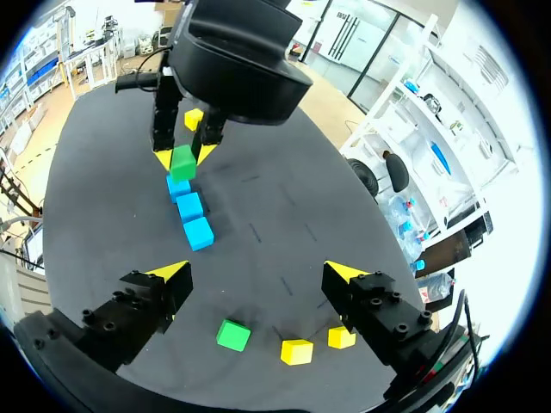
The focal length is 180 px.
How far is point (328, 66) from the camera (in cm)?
276.7
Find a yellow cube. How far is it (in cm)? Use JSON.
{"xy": [341, 339], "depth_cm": 18.0}
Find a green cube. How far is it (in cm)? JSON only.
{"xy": [232, 335], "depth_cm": 15.7}
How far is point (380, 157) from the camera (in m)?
1.201
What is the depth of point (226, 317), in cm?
19.2
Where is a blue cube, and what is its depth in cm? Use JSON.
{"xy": [198, 230], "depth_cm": 20.9}
